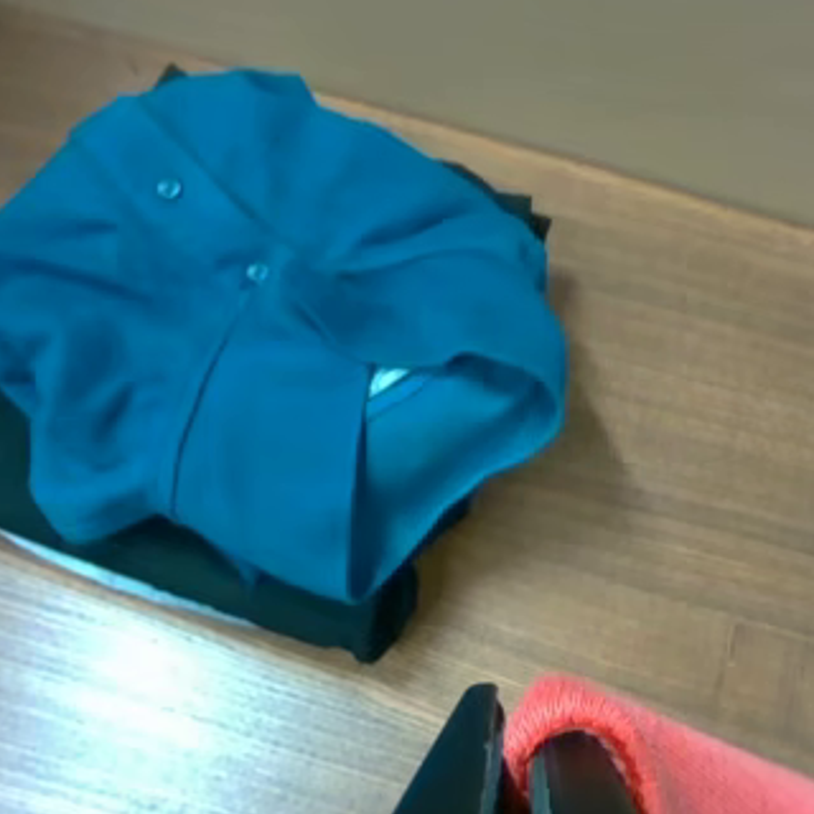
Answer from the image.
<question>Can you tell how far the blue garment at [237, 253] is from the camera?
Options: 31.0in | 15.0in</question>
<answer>15.0in</answer>
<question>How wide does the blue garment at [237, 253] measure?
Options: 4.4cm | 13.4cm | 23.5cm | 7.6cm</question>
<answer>23.5cm</answer>
